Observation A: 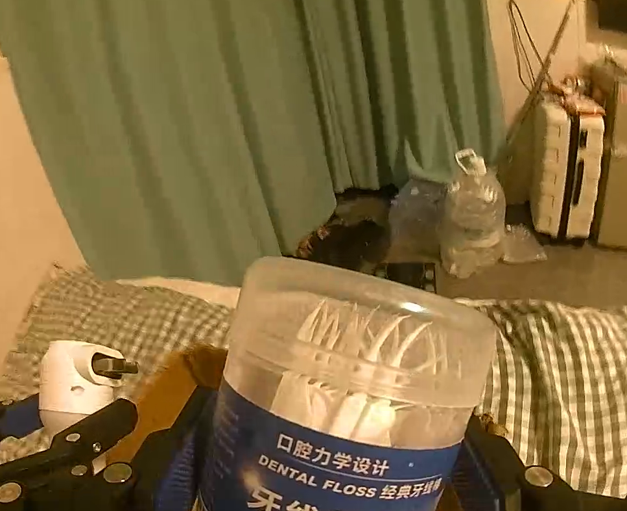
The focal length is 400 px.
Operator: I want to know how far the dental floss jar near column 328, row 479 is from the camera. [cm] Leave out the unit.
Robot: 6.7
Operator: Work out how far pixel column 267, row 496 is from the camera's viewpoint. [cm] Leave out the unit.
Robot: 6.9
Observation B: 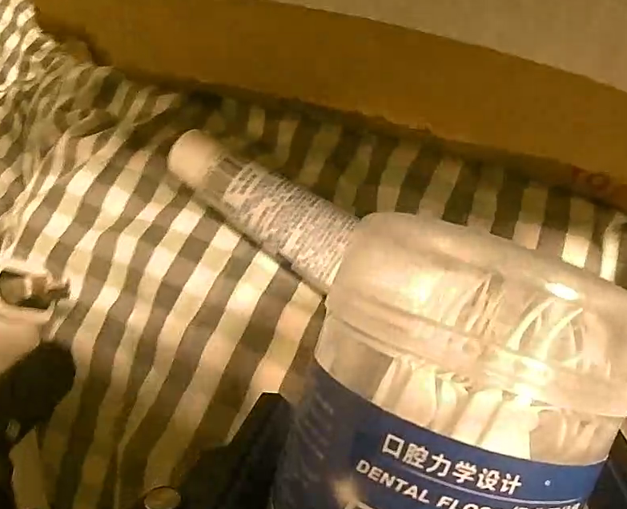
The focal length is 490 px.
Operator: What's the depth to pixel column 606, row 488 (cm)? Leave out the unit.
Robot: 7.7
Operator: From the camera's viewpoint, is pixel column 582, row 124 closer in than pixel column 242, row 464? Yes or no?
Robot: no
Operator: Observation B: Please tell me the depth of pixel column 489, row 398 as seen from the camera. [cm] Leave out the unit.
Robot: 7.1
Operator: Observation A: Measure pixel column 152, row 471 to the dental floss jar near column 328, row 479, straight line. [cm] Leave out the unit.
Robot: 3.7
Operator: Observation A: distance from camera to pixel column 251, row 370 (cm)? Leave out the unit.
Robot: 7.8
